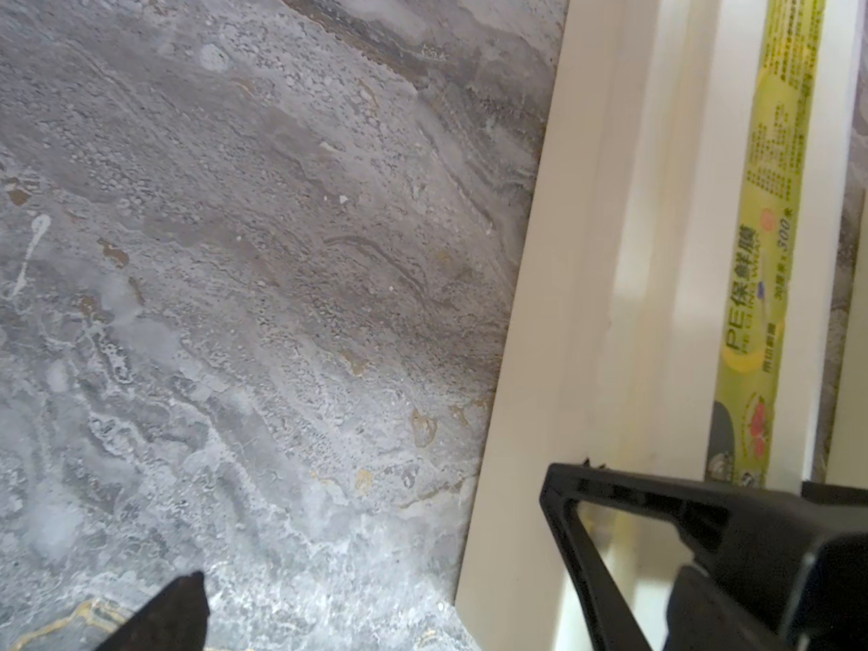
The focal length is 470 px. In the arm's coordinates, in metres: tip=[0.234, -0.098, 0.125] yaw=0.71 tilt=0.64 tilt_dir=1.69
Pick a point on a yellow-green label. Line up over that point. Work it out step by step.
Yellow-green label: at (781, 109)
Spot straight below the gripper: (333, 465)
Gap right in the picture ~ 0.141 m
Gap up in the picture ~ 0.126 m
Picture right, in the arm's axes = (cos(yaw), sin(yaw)) = (cos(0.71), sin(0.71)) = (0.758, 0.652)
Picture up, in the arm's axes = (-sin(yaw), cos(yaw)) = (-0.652, 0.758)
Move = gap right * picture right + gap up * picture up = 0.141 * (0.758, 0.652) + 0.126 * (-0.652, 0.758) = (0.025, 0.187) m
New position = tip + move = (0.234, -0.098) + (0.025, 0.187) = (0.259, 0.089) m
Length of the move = sqrt(0.025**2 + 0.187**2) = 0.189 m
Lined up to begin with (within 0.02 m)? 0.189 >= 0.02, so no
